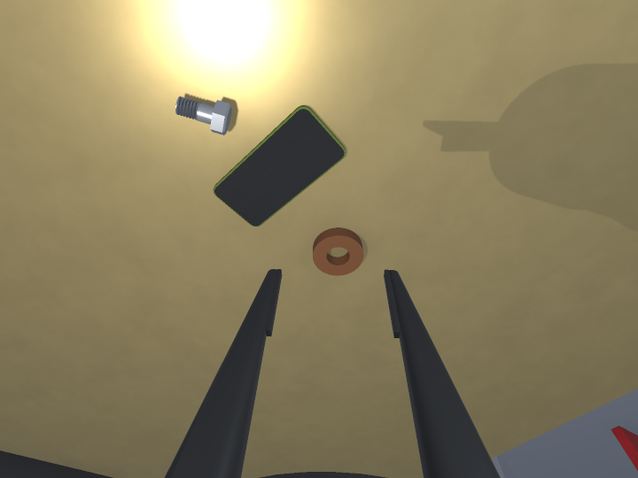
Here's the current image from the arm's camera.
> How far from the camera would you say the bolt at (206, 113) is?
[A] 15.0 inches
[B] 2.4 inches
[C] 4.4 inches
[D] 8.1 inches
A
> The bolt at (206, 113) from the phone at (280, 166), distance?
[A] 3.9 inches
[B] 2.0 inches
A
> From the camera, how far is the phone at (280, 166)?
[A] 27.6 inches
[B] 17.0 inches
B
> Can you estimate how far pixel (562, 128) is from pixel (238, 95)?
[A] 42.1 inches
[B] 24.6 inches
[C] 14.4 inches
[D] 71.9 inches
C
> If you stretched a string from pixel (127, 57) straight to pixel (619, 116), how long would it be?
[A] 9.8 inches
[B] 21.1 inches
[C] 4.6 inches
B
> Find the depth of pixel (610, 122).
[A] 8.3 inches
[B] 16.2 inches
B
